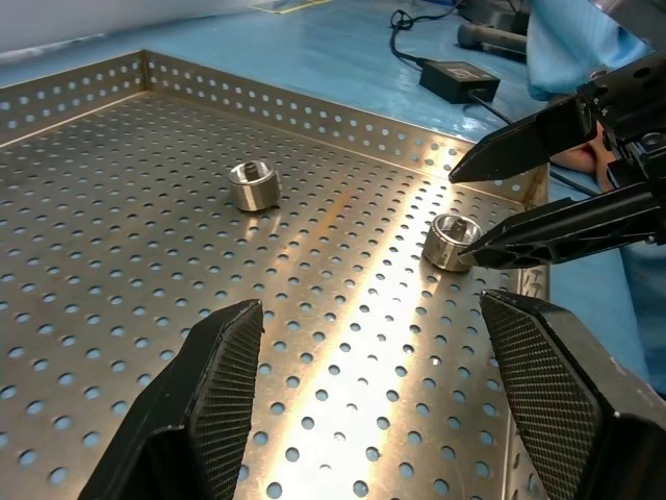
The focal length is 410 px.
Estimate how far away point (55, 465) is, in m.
0.155
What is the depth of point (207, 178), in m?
0.313
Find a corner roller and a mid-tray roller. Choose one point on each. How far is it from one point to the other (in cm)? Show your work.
Corner roller: at (454, 241), depth ≈ 24.5 cm
Mid-tray roller: at (254, 185), depth ≈ 26.9 cm
Offset across the image ≈ 12.9 cm
Depth offset = 26.9 - 24.5 = 2.4 cm
Distance = √(offset across the image² + depth offset²) = √(12.9² + 2.4²) = 13.1 cm
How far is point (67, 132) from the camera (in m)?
0.340
